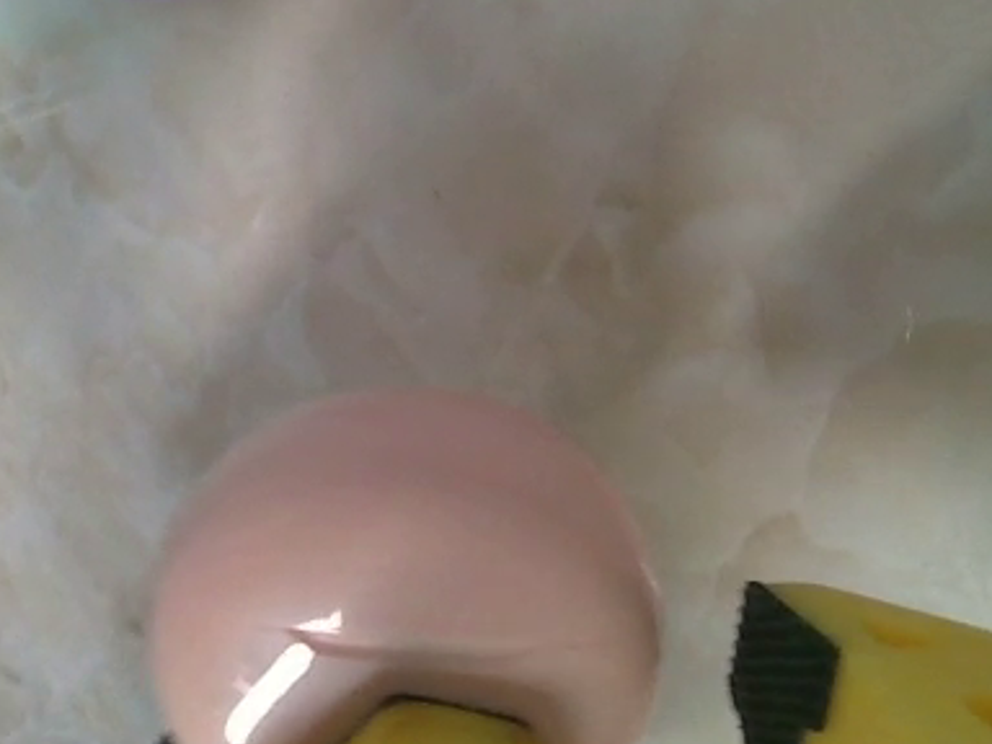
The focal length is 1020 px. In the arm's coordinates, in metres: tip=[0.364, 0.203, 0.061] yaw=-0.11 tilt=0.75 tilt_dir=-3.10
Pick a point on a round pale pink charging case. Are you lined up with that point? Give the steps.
Round pale pink charging case: at (399, 543)
Where the gripper would land if lowered vertically: (358, 635)
Gap right in the image ≈ 0.002 m
Gap up in the image ≈ 0.011 m
Image right, in the arm's axes = (cos(yaw), sin(yaw)) = (cos(-0.11), sin(-0.11)) = (0.994, -0.110)
Image up, in the arm's axes = (-sin(yaw), cos(yaw)) = (0.110, 0.994)
Move = gap right * image right + gap up * image up = 0.002 * (0.994, -0.110) + 0.011 * (0.110, 0.994) = (0.003, 0.011) m
New position = tip + move = (0.364, 0.203) + (0.003, 0.011) = (0.367, 0.214) m
Distance to move = sqrt(0.003^2 + 0.011^2) = 0.011 m
Lined up (within 0.02 m)? 0.011 < 0.02, so yes
